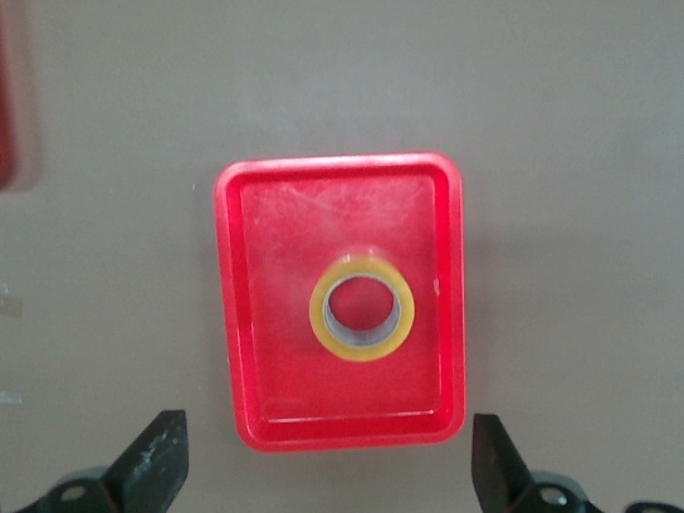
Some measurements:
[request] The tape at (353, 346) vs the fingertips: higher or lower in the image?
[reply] The tape at (353, 346) is higher in the image.
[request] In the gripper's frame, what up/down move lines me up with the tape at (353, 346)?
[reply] It's 8.8 centimeters down.
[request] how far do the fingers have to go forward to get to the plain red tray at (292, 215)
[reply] Close to 40.1 centimeters.
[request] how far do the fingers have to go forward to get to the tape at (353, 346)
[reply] Close to 35.6 centimeters.
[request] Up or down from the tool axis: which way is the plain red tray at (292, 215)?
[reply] It's up.
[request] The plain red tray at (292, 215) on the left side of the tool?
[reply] Yep
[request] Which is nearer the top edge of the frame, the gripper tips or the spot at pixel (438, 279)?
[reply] The spot at pixel (438, 279) is nearer the top of the frame than the gripper tips.
